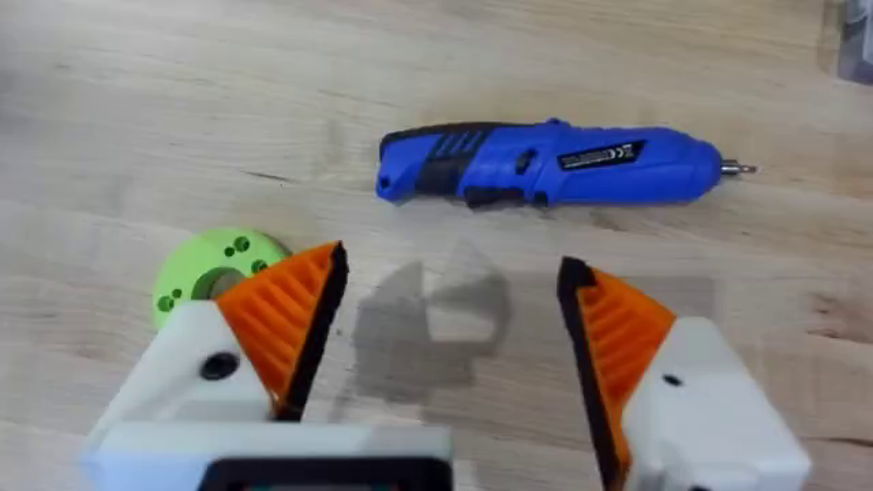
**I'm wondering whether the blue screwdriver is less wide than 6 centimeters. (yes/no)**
Yes.

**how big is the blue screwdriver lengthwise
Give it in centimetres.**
19.7 centimeters, roughly.

